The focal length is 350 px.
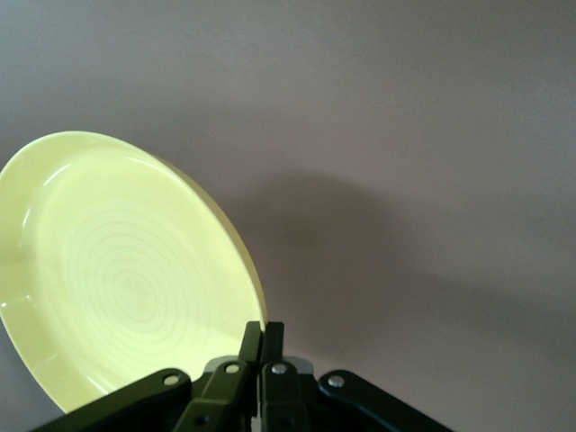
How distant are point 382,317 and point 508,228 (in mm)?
138

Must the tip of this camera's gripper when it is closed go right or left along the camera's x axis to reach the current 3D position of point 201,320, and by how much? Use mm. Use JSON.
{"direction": "left", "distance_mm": 37}

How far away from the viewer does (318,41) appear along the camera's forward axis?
11.45 inches

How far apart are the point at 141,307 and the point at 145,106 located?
0.785 feet

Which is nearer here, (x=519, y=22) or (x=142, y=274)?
(x=142, y=274)

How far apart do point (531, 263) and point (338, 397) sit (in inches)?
10.34

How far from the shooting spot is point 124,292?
0.20 metres

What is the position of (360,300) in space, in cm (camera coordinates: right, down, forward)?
(6.9, 8.2, 34.4)

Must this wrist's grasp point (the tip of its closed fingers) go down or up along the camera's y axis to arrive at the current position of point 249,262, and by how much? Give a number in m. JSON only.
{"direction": "up", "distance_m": 0.040}

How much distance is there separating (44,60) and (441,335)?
1.667ft

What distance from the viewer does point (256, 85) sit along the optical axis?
1.039 feet

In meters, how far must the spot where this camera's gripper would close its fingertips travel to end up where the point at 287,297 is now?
0.21

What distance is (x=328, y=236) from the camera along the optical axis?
33.5 cm

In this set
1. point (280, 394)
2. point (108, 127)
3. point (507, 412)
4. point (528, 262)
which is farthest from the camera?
point (108, 127)

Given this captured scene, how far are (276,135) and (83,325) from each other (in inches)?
8.45

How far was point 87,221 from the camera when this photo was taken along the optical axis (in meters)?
0.20

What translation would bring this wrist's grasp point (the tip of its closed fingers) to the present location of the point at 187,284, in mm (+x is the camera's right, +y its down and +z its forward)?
(-43, -24, 20)

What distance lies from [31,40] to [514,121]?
0.49m

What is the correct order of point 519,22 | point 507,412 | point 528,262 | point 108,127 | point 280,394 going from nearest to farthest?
point 280,394, point 519,22, point 528,262, point 507,412, point 108,127

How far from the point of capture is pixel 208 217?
160mm

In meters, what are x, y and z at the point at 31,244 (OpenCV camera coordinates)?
(-0.160, 0.017, 0.213)

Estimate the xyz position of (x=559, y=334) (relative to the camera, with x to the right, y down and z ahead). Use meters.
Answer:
(0.231, 0.100, 0.296)

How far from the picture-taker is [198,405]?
0.09m

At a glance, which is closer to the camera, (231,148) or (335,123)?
(335,123)

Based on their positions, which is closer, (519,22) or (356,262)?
(519,22)

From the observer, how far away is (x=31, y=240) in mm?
213

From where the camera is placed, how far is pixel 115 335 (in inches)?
8.42
